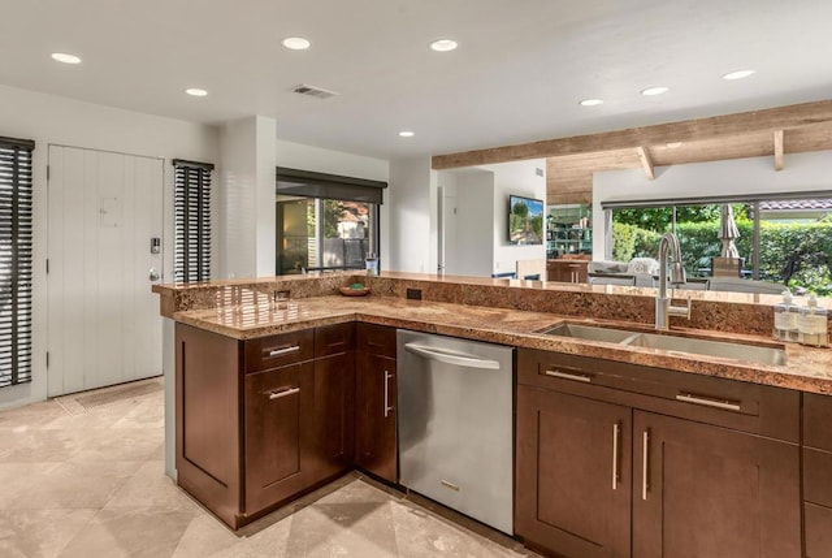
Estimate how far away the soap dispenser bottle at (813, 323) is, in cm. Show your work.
Endpoints: (810, 292), (814, 346)
Actual span ≈ 20.1 cm
Span in the image = √((814 − 810)² + (346 − 292)²) = 54 px
Focal length ≈ 480 px
Distance = focal length × actual span / span in the image = 480 × 20.1 / 54 = 178.7 cm
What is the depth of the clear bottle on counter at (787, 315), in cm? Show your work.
Endpoints: (786, 288), (786, 341)
Actual span ≈ 20.8 cm
Span in the image = 341 − 288 = 53 px
Distance = focal length × actual span / span in the image = 480 × 20.8 / 53 = 188.4 cm
